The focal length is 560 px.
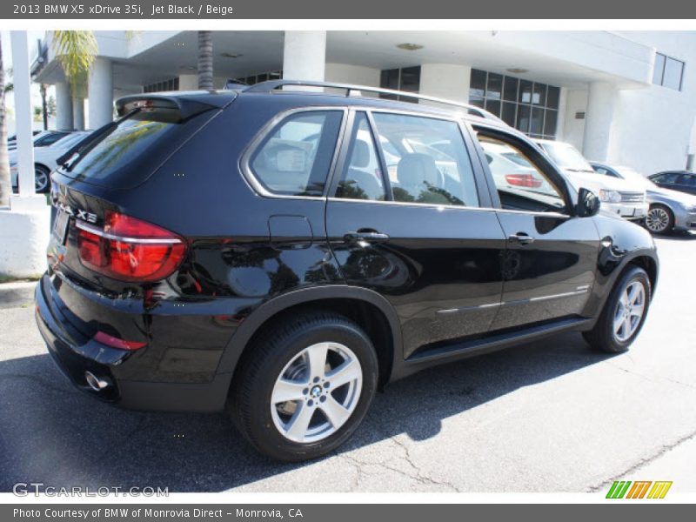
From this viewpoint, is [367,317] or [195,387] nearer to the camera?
[195,387]

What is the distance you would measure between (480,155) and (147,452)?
2590 millimetres

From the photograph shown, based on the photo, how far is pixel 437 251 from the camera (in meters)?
3.17

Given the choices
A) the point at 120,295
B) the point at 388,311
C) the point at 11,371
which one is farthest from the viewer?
the point at 11,371

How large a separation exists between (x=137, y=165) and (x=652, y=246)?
13.8 ft

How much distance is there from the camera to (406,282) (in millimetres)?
3053

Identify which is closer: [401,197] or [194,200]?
[194,200]

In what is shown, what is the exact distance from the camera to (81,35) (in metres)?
7.50

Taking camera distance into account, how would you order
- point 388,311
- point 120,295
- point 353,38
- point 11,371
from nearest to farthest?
point 120,295, point 388,311, point 11,371, point 353,38

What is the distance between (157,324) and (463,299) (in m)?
1.78

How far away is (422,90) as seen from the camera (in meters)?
19.8

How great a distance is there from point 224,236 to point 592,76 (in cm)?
2216

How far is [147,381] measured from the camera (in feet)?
8.04

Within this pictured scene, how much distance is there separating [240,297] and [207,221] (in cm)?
37

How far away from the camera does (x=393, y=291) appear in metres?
3.00

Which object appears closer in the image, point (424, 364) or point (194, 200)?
point (194, 200)

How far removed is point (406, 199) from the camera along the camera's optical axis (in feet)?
10.3

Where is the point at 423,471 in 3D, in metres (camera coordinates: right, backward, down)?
(0.39, -2.91, 1.08)

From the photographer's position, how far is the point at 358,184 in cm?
297

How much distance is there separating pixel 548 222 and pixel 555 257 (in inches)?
9.6

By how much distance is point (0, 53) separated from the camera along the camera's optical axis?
234 inches

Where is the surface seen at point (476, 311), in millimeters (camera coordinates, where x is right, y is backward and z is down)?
(787, -3463, 312)

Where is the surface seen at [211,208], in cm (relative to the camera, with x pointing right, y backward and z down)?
(-60, -248, -23)
